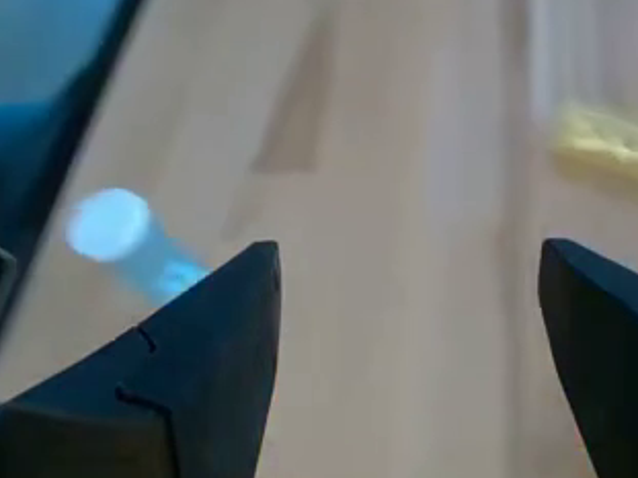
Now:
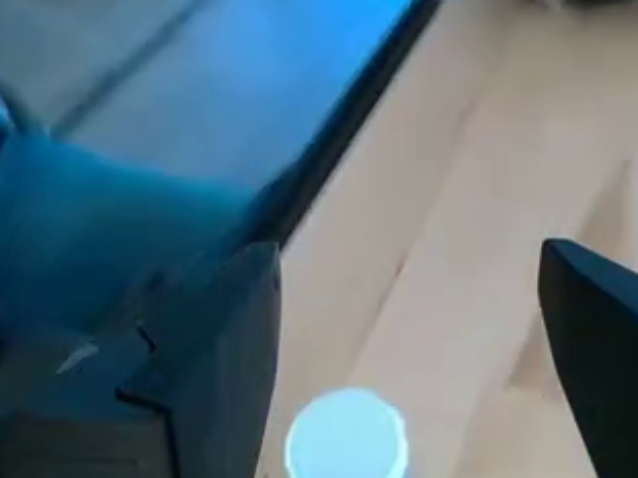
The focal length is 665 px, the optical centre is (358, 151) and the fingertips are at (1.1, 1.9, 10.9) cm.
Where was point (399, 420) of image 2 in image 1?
[142, 202]
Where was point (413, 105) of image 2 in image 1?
out of view
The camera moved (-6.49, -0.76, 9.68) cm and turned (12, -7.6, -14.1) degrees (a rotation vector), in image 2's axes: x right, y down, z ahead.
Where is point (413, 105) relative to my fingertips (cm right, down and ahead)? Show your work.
In image 1: out of view, so can't triangulate
Depth ≈ 33.0 cm
Right of the camera = (x − centre x) × depth ÷ focal length = (413 − 358) × 33.0 ÷ 665 = 2.7 cm
Down from the camera = (y − centre y) × depth ÷ focal length = (105 − 151) × 33.0 ÷ 665 = -2.3 cm
Offset = (right, down, depth) − fingertips = (2.7, -2.3, 33.0) − (1.1, 1.9, 10.9) = (1.6, -4.2, 22.1) cm
Between the fingers? no
